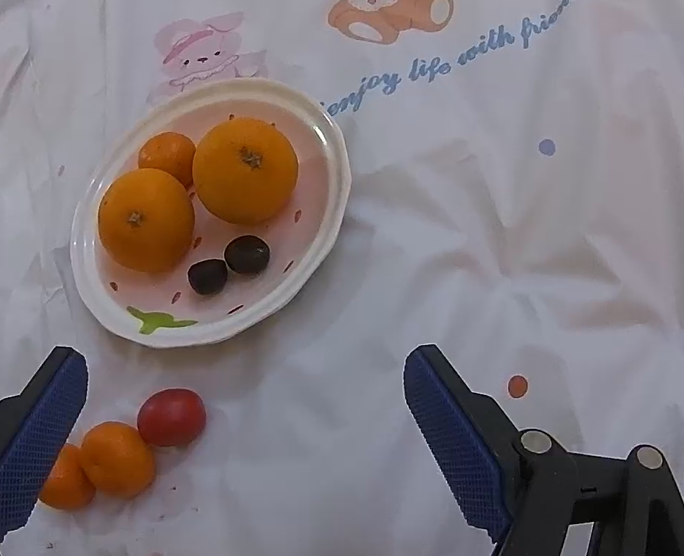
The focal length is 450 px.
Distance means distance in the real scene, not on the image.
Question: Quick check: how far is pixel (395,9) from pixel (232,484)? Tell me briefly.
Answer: Close to 34.2 cm.

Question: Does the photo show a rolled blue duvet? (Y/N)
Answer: N

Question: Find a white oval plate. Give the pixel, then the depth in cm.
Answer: (322,249), 23.2 cm

